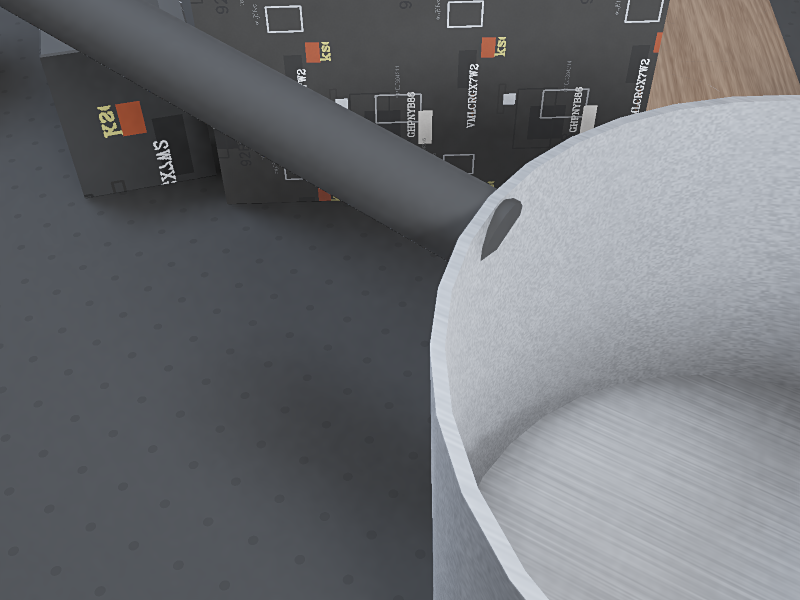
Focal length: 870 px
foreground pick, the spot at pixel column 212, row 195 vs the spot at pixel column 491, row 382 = The spot at pixel column 491, row 382
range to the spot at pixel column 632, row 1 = 33.7 cm
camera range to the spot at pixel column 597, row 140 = 23.0 cm
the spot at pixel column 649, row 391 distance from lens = 30.9 cm
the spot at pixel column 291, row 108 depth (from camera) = 22.2 cm
